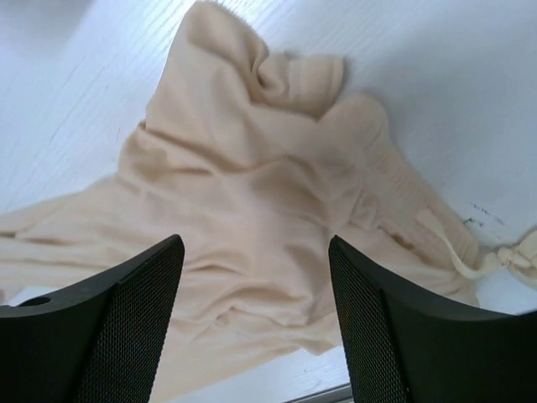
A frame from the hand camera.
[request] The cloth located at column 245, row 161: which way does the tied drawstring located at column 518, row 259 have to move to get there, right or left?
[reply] left
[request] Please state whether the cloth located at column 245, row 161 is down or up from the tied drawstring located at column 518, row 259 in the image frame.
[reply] up
